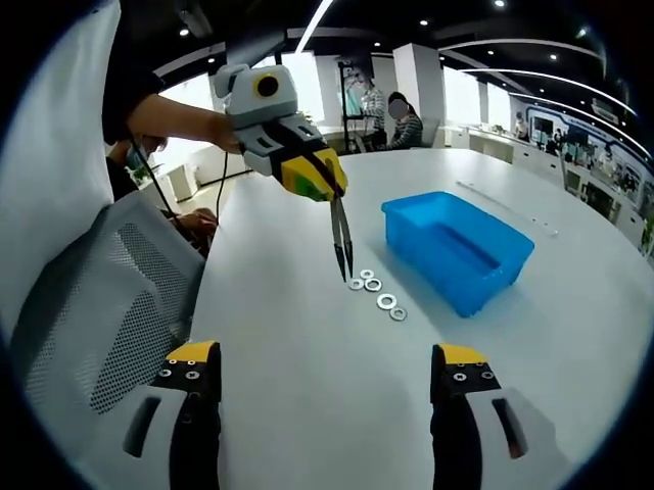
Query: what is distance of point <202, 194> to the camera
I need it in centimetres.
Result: 345.7
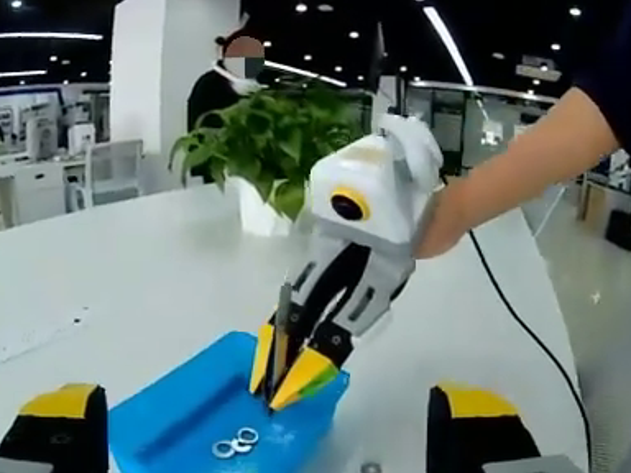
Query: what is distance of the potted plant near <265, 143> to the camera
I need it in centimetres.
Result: 63.5
